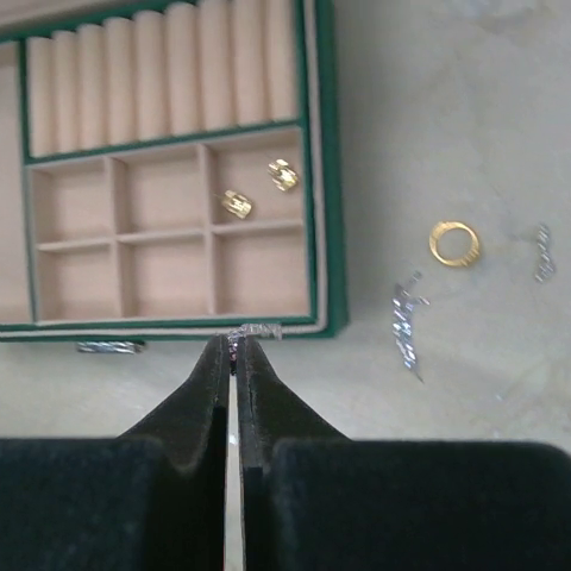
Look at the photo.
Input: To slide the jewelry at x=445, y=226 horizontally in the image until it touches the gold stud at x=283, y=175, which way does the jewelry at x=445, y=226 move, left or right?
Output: left
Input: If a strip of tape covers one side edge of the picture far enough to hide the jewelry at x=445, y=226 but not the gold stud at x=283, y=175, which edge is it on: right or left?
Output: right
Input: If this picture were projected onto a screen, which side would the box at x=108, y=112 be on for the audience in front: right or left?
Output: left
